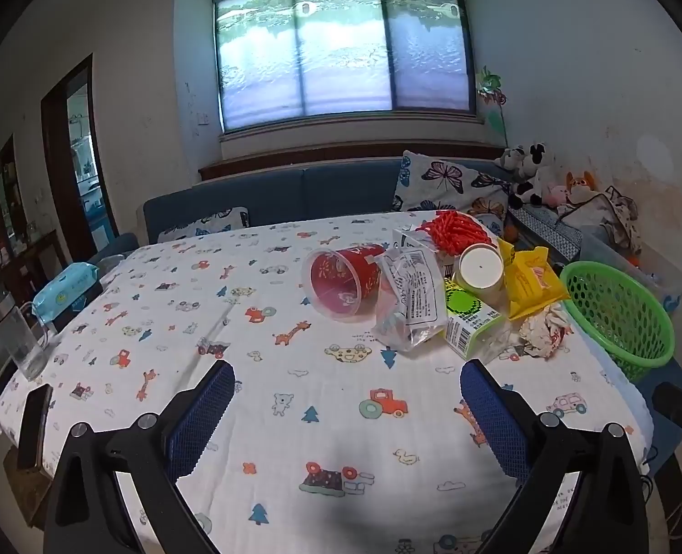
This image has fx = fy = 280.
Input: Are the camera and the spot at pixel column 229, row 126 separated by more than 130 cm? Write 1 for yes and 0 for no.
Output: 1
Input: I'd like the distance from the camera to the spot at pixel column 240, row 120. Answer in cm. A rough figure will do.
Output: 190
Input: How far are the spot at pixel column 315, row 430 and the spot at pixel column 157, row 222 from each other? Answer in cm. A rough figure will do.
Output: 171
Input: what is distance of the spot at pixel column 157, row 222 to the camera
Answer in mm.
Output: 1433
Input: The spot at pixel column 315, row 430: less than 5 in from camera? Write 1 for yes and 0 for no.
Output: 0
